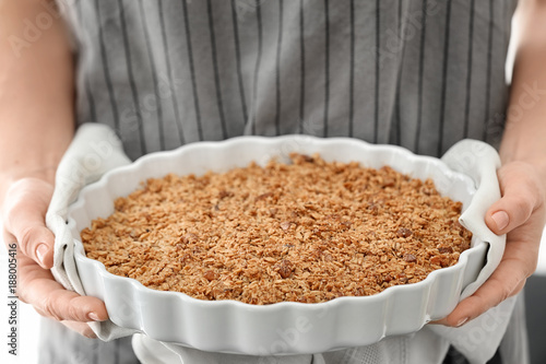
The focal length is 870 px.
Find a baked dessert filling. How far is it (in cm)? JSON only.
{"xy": [281, 233], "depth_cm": 60.6}
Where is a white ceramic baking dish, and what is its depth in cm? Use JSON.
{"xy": [275, 316], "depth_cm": 52.6}
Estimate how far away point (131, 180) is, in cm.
69.6
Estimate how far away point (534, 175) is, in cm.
63.6
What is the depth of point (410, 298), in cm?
54.2
